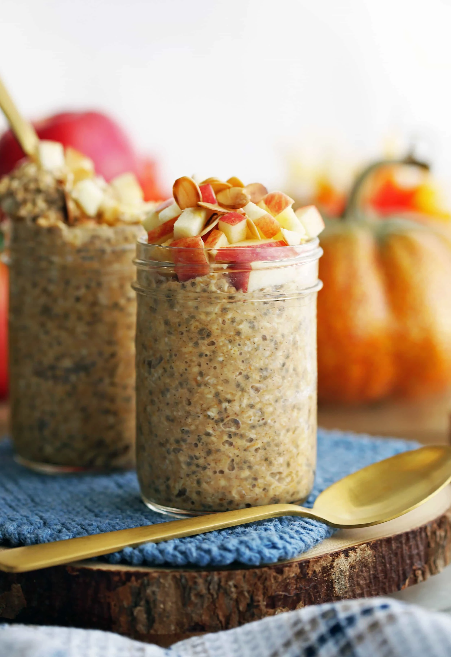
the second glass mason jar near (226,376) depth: 46 centimeters.
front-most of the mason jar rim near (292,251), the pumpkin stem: The mason jar rim.
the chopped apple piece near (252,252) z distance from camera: 46 centimeters.
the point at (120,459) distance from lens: 55 centimeters.
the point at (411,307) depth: 72 centimeters.
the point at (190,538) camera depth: 46 centimeters.
